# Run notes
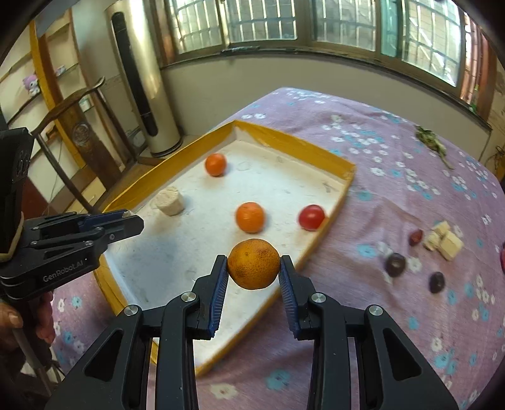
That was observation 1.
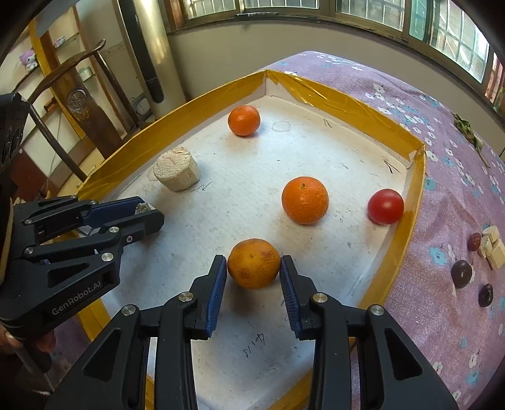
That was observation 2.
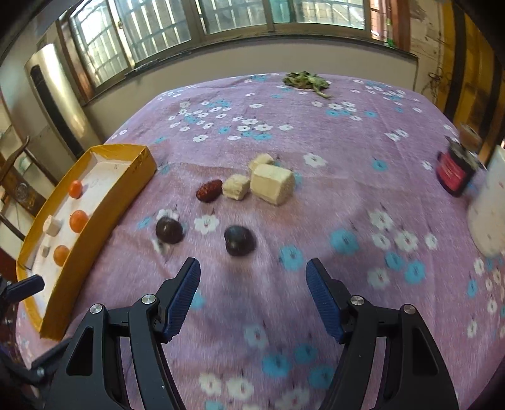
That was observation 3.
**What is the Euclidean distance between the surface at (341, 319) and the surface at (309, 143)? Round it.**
0.22m

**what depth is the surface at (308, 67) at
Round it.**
0.86m

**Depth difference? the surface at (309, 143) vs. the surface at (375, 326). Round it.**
0.18m

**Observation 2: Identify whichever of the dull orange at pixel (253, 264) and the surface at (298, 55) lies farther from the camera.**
The surface at (298, 55)

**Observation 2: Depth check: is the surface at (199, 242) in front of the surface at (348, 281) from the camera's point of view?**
No

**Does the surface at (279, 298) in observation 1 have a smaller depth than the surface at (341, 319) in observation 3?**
No

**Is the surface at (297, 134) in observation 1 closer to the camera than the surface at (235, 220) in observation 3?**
No

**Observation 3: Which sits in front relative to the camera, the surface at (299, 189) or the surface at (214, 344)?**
The surface at (214, 344)

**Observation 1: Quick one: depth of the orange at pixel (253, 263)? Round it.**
0.10m

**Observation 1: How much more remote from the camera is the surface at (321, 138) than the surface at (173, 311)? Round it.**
0.28m

